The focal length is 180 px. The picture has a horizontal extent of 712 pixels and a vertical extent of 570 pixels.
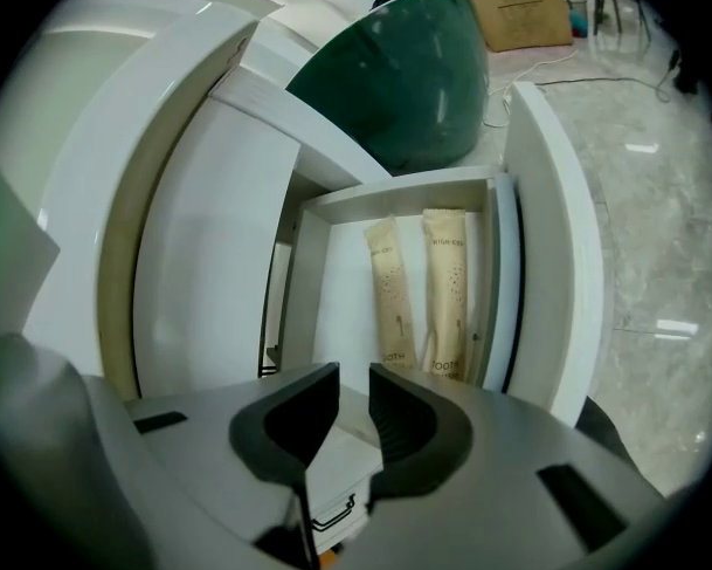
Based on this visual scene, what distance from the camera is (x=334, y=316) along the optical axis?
0.795 feet

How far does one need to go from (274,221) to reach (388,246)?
12.9cm

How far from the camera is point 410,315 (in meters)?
0.18

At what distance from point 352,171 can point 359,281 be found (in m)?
0.13

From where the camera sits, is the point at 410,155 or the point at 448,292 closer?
the point at 448,292

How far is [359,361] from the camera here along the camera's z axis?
21.4 centimetres

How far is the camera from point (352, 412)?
175 millimetres

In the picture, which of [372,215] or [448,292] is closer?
[448,292]

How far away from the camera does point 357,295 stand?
0.23m

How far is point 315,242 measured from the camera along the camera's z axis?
0.793 feet

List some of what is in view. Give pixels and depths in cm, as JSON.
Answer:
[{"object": "open drawer", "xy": [336, 323], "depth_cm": 24.0}]

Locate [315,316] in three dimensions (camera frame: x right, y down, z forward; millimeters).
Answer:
(-60, 47, 256)

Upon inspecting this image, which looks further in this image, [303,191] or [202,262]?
[303,191]

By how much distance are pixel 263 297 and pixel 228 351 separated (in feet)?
0.16

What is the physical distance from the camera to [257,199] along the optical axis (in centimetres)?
11.5

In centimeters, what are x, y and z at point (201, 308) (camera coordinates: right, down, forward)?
(-10.2, 1.6, 9.4)

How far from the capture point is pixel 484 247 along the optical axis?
5.73 inches
